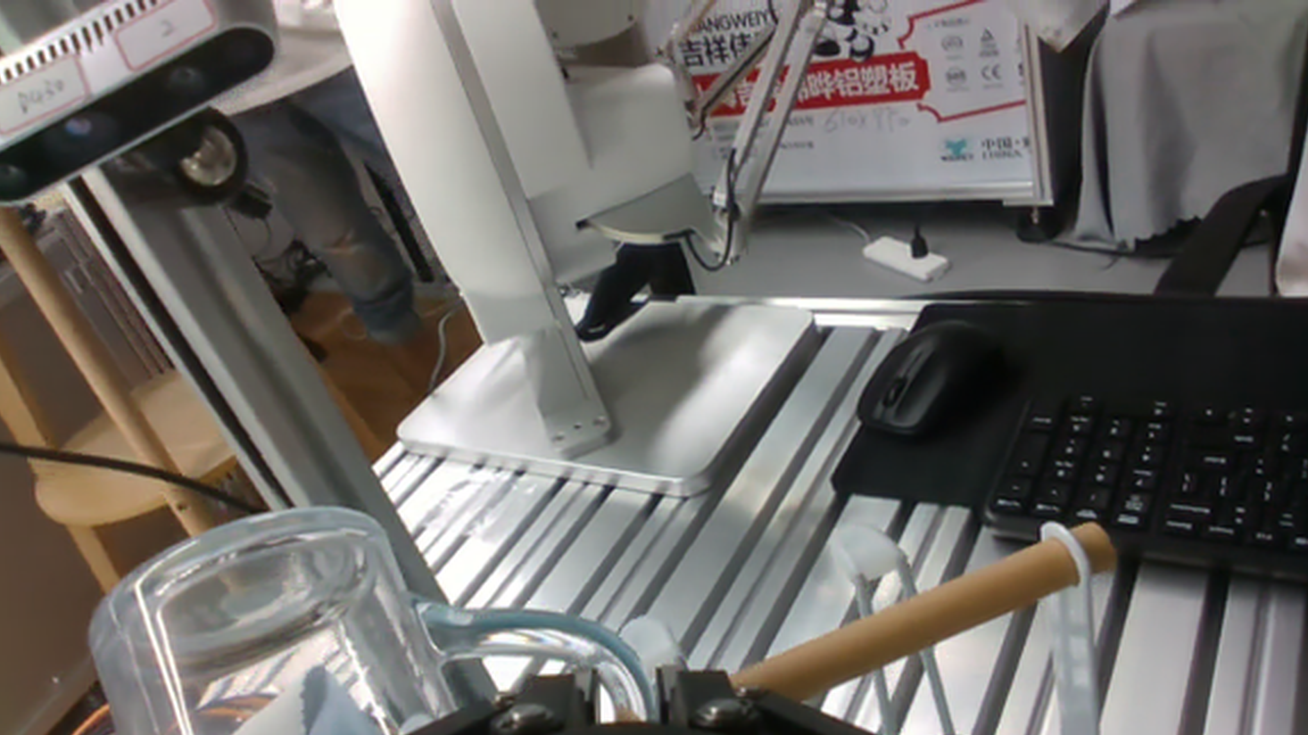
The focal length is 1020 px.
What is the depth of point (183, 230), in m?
0.321
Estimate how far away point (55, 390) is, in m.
1.751
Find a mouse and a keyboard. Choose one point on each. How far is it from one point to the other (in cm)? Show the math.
Mouse: at (942, 367), depth ≈ 62.9 cm
Keyboard: at (1215, 485), depth ≈ 50.8 cm
Difference in the image plane ≈ 11.6 cm
Depth difference = 62.9 - 50.8 = 12.1 cm
Straight-line distance = √(difference in the image plane² + depth difference²) = √(11.6² + 12.1²) = 16.8 cm
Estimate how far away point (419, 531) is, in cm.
70.9
